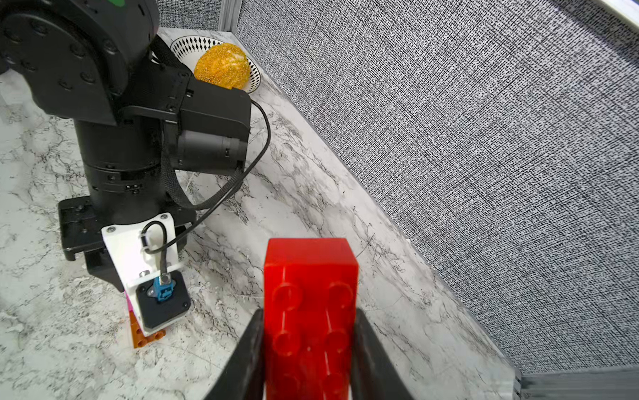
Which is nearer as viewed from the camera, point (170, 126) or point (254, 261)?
point (170, 126)

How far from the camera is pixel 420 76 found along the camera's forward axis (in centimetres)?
48.5

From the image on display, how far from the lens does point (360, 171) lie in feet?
2.089

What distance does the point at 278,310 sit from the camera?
0.260 ft

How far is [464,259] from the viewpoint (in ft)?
1.835

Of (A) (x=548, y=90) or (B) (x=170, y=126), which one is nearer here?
(B) (x=170, y=126)

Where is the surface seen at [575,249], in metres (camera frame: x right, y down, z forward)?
(0.448, 0.080, 0.443)

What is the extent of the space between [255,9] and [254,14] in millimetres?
13

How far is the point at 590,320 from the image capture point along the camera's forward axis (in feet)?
1.531

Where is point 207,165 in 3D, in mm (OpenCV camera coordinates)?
(-95, -27, 196)

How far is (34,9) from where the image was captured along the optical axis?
0.361 ft

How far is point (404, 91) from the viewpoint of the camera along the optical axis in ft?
1.680

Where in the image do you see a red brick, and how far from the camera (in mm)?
(310, 314), 81 mm

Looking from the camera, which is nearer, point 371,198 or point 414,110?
point 414,110

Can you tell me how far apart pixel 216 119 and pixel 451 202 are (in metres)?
0.515

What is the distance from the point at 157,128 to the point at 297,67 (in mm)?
548

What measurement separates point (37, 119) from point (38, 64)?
14.34 inches

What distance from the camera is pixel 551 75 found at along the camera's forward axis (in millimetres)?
380
